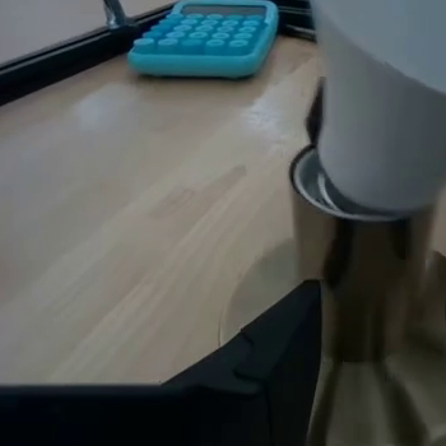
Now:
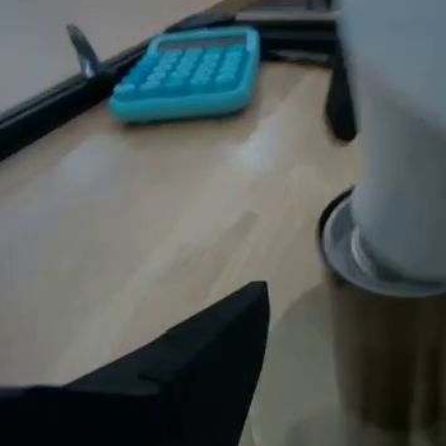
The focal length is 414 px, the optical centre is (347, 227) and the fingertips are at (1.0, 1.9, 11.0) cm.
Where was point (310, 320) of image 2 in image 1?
[276, 267]
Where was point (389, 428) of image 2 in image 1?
[340, 359]
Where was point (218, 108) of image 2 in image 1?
[228, 71]
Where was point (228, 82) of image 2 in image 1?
[241, 47]
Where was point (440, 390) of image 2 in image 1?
[384, 323]
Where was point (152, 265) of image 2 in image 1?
[143, 201]
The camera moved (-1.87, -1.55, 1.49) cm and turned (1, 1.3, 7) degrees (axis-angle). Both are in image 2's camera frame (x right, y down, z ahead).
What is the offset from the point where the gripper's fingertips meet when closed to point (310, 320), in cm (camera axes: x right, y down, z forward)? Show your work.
Match in image 1: (276, 267)
Lens distortion: small
Corrected for the turn = (276, 267) rotated by (-1, -1.3, -7) degrees = (272, 283)
Shift in x = 272 - 310 = -38 px
Pixels from centre = 272 - 347 = -75 px
Depth = (focal length * move right - pixels from centre * move ahead) / shift = (414 * (-1.87) - (-75) * 1.49) / (-38) = (-774.18 - (-111.75)) / (-38) = -662.43 / (-38) = 17.4 cm
Right of the camera = (x - centre x) * depth / focal length = (310 - 347) * 17.4 / 414 = -1.6 cm
Down from the camera = (y - centre y) * depth / focal length = (320 - 227) * 17.4 / 414 = 3.9 cm
From the fingertips = (right, down, depth) - fingertips = (-1.6, 3.9, 17.4) - (1.0, 1.9, 11.0) = (-2.6, 2.0, 6.4) cm
Is that point where the fingertips would close? no
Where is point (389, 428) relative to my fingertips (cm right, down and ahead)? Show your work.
Match in image 1: (340, 359)
Lens distortion: small
Corrected for the turn = (340, 359) rotated by (-1, -1.3, -7) degrees = (347, 367)
Shift in y = 367 - 428 = -61 px
Pixels from centre = 367 - 227 = 140 px
Depth = (focal length * move down - pixels from centre * move ahead) / shift = (414 * (-1.55) - 140 * 1.49) / (-61) = (-641.7 - 208.6) / (-61) = -850.3 / (-61) = 13.9 cm
Right of the camera = (x - centre x) * depth / focal length = (389 - 347) * 13.9 / 414 = 1.4 cm
Down from the camera = (y - centre y) * depth / focal length = (428 - 227) * 13.9 / 414 = 6.7 cm
From the fingertips = (right, down, depth) - fingertips = (1.4, 6.7, 13.9) - (1.0, 1.9, 11.0) = (0.4, 4.8, 2.9) cm
Is that point where the fingertips would close? no
